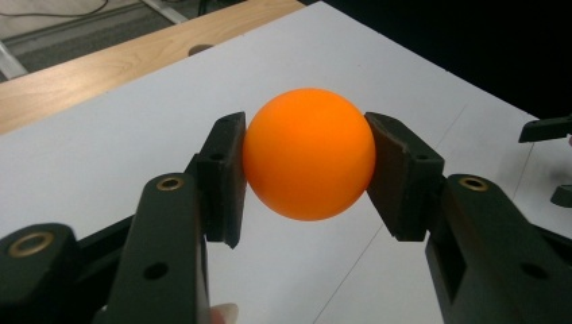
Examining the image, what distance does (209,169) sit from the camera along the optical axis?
80 millimetres

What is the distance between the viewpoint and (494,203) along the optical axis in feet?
0.226

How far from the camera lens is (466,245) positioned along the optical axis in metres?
0.063

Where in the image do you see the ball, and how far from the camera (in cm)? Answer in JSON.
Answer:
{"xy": [308, 151], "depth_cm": 9.0}

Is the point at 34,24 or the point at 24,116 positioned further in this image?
the point at 34,24

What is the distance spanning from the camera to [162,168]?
0.865 feet

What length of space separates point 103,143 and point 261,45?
0.805 feet

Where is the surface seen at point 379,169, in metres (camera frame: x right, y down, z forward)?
(0.032, 0.002, 0.099)

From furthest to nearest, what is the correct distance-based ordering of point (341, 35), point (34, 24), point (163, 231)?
1. point (34, 24)
2. point (341, 35)
3. point (163, 231)

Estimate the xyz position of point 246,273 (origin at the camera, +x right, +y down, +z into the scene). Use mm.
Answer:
(-30, 84, 220)

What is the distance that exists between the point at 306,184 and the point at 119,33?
5.913 ft

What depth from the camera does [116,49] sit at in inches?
15.39

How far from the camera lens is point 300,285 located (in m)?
0.221

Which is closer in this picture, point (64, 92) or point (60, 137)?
point (60, 137)

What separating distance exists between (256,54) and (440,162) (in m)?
0.359

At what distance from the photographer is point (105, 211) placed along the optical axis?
9.08 inches

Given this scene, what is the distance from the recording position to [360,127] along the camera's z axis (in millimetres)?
96

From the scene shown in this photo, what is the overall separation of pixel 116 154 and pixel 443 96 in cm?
41.3
